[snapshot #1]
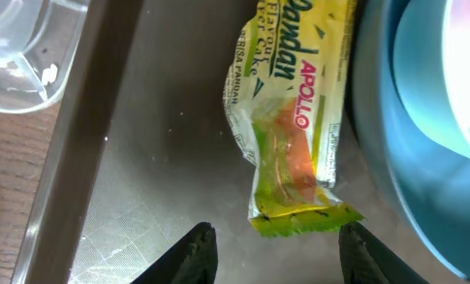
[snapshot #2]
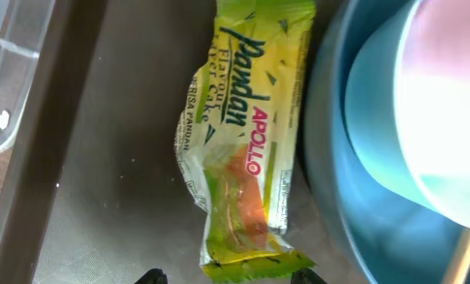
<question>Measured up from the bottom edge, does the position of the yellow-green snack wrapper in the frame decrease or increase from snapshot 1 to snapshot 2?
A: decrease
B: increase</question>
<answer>A</answer>
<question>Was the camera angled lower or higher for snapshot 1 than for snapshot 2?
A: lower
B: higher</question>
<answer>A</answer>
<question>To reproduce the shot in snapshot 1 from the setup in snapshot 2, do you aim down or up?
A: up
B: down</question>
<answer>B</answer>
